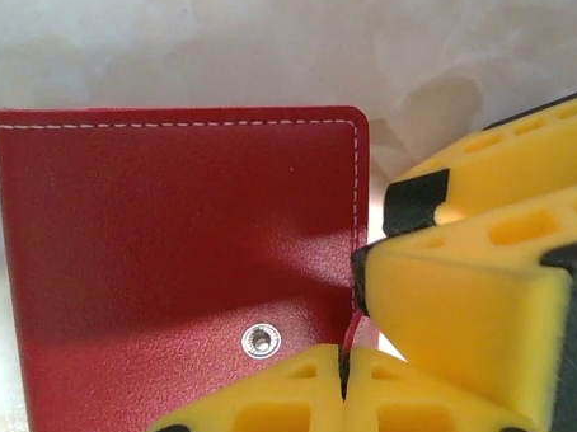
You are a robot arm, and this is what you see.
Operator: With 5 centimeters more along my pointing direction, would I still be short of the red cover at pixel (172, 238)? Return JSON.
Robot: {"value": false}
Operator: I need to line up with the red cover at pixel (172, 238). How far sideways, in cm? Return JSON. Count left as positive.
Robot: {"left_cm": 3.7}
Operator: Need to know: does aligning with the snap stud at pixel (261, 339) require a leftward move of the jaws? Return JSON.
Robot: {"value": true}
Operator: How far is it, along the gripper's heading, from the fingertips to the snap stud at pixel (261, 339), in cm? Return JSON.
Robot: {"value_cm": 1.9}
